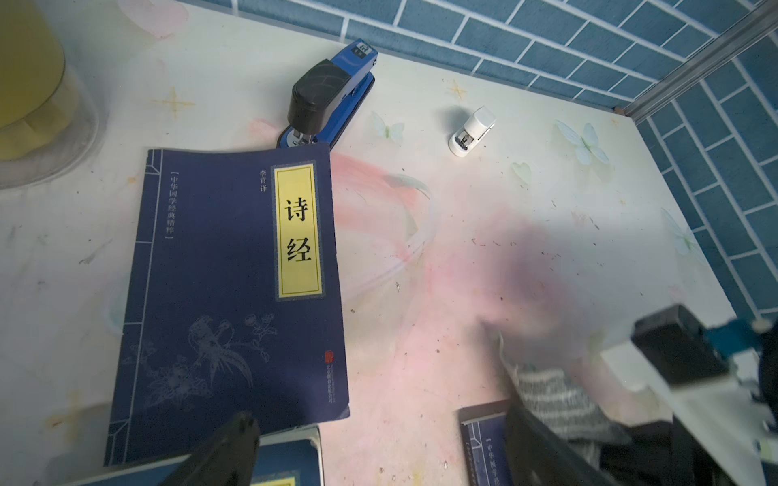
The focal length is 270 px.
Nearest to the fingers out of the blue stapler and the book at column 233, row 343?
The book.

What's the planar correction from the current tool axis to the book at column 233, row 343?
Left by 93 mm / down by 34 mm.

